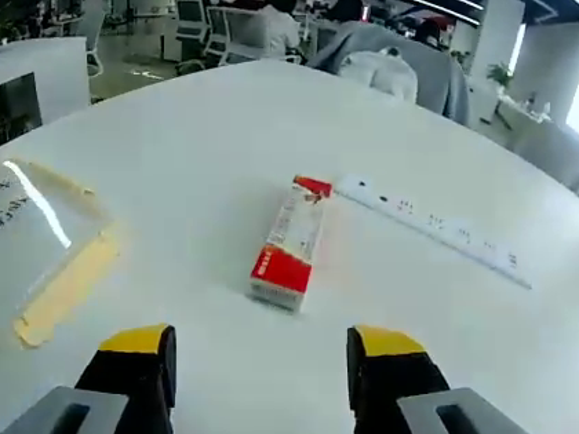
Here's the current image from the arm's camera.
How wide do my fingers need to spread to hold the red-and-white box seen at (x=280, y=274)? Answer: Just about 3.7 cm.
